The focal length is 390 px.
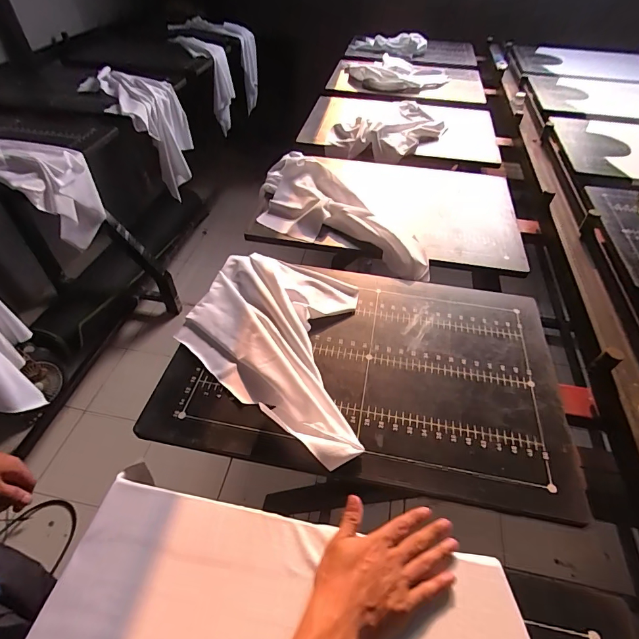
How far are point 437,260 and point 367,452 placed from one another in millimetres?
468

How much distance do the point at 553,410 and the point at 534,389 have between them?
0.135ft

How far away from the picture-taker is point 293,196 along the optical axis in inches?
37.76

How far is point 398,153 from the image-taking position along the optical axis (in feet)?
3.89

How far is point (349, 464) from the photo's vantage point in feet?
1.67

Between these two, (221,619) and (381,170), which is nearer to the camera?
(221,619)

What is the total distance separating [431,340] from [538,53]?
2.25m

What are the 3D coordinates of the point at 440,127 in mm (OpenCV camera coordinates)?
(403, -639, 1296)

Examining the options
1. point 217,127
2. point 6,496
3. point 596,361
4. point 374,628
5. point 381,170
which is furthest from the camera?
point 217,127

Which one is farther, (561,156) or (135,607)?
(561,156)

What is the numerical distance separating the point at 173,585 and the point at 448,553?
0.31 meters

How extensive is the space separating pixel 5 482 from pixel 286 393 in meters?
0.40

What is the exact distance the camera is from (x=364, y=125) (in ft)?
4.08

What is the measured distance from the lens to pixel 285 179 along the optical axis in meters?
1.00

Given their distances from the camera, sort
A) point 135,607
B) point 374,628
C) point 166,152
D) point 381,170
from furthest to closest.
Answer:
1. point 166,152
2. point 381,170
3. point 135,607
4. point 374,628

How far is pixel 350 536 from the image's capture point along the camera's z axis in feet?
1.42

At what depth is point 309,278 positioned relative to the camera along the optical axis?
77.5cm

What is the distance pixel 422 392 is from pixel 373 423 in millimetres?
91

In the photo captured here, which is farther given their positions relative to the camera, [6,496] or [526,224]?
[526,224]

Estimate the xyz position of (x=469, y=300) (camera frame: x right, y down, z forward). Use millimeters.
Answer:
(283, -35, 736)

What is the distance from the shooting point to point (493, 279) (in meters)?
0.82

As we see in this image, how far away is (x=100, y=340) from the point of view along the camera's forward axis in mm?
1904

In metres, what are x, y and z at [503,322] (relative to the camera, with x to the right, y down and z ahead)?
(0.330, 0.005, 0.700)
